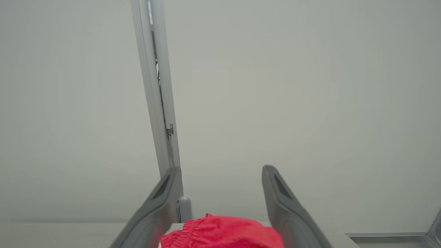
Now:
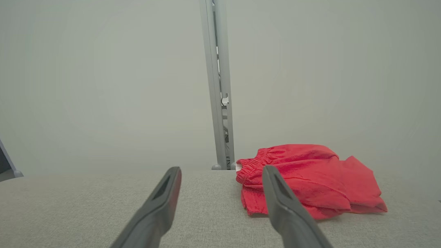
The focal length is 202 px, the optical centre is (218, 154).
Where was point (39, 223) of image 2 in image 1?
out of view
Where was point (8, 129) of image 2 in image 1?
out of view
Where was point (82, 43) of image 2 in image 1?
[13, 58]
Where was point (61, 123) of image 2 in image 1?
out of view
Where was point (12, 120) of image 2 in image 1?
out of view
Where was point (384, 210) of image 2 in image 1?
out of view
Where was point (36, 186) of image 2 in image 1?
out of view
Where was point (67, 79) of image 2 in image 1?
out of view
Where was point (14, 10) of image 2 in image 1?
out of view
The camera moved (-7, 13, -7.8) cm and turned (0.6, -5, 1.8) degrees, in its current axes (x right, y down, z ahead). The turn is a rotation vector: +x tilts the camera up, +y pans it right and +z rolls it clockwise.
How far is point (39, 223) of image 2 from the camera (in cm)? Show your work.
Same point in image 1: out of view, so can't triangulate
Depth by eye: about 33.2 cm
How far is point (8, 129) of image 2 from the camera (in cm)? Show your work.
Same point in image 1: out of view, so can't triangulate
Depth by eye: about 83.5 cm
